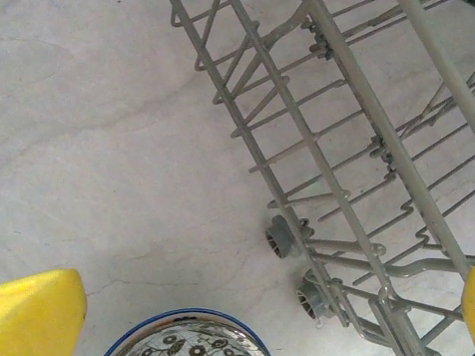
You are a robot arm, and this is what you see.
Operator: does the grey floral bowl at (186, 343) fall within 30 cm of gripper tips
Robot: yep
